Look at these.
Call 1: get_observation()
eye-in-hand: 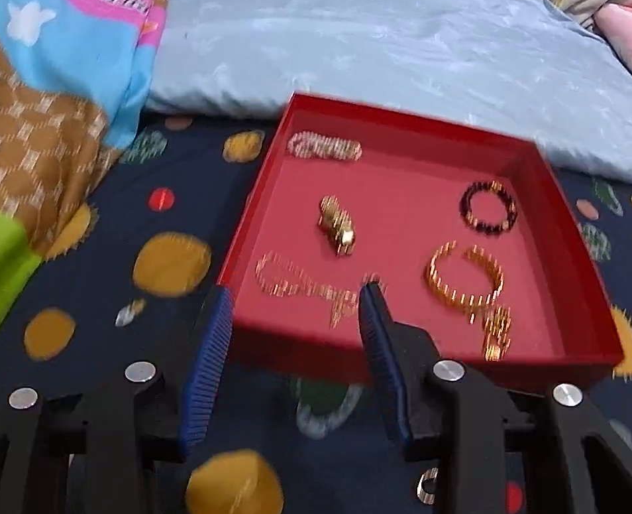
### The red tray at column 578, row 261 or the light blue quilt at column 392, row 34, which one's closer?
red tray

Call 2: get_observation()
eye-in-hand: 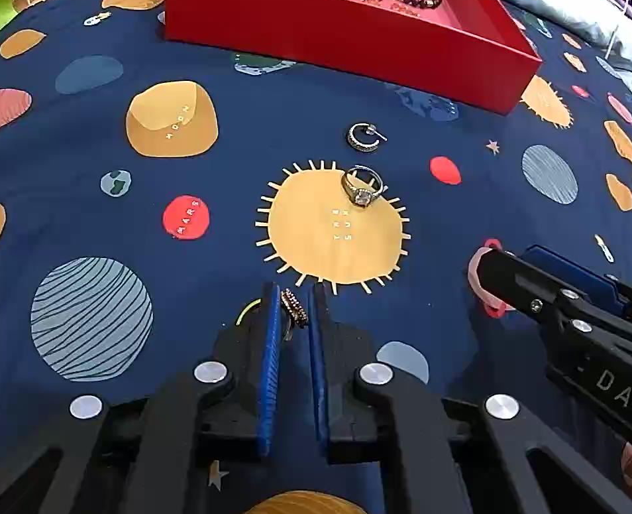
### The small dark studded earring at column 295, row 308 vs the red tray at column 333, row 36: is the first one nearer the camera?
yes

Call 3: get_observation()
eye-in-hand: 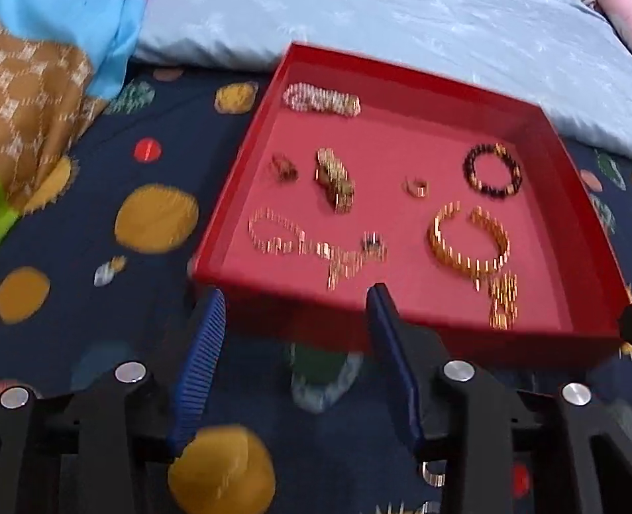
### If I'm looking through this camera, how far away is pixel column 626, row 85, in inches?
20.3

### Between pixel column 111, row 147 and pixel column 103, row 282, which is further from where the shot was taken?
pixel column 111, row 147

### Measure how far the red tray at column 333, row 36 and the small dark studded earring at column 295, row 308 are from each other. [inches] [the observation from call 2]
6.2

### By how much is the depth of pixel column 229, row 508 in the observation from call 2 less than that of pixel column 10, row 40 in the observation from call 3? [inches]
4.5

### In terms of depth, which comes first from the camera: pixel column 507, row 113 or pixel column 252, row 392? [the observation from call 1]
pixel column 252, row 392

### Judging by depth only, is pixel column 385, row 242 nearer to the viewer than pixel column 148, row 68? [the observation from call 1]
yes

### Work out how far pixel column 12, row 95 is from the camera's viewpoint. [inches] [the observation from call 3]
8.3

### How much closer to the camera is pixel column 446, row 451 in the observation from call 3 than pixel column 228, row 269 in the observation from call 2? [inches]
3.3

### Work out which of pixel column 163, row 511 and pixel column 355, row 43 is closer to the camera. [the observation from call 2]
pixel column 163, row 511

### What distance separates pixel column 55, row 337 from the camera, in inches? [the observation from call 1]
8.2

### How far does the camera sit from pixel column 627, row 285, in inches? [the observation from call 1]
11.8

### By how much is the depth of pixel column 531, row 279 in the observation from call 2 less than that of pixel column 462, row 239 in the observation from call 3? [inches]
4.7

